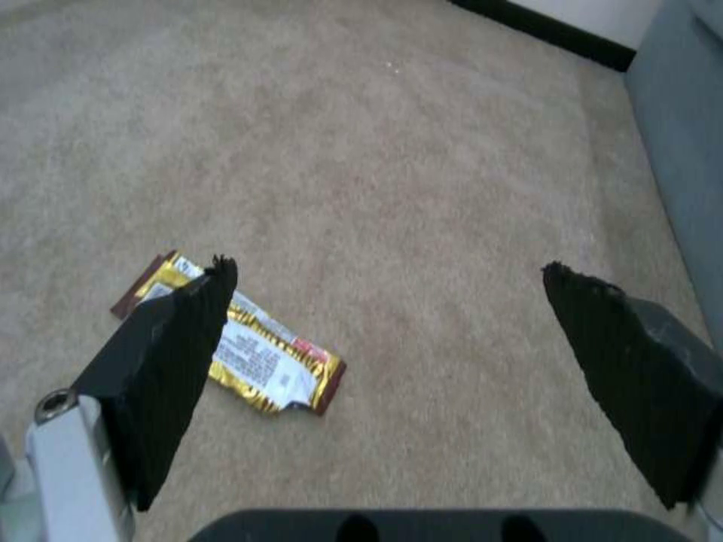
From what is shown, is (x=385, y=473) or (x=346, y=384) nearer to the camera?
(x=385, y=473)

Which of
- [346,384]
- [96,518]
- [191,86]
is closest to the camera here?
[96,518]

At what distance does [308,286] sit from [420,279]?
0.132m

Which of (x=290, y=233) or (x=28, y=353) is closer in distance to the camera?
(x=28, y=353)

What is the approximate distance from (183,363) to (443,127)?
24.89 inches

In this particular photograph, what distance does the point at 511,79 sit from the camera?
0.847 meters

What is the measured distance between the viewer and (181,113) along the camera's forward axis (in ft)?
1.733

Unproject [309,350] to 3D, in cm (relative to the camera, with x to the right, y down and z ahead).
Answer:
(-4.9, 5.4, 34.3)

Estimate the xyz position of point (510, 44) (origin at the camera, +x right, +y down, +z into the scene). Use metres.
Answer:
(0.401, -0.462, 0.985)

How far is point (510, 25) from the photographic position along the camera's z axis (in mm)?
1071

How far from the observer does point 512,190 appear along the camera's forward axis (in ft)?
1.897

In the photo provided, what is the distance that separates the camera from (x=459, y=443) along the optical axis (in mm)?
327

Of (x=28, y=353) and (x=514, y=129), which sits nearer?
(x=28, y=353)

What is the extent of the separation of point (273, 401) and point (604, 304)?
26.2cm

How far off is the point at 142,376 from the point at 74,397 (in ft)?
0.036

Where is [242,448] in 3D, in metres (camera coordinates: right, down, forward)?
(-0.095, 0.104, 0.291)

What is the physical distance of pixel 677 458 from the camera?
0.254 ft

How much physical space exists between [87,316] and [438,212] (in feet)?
1.336

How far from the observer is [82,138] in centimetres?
45.9

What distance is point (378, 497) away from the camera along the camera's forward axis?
28.9cm

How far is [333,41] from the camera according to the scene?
0.775 meters

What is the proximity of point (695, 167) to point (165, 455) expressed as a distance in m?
0.760

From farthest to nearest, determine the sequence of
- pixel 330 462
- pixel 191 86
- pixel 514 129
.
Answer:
pixel 514 129, pixel 191 86, pixel 330 462
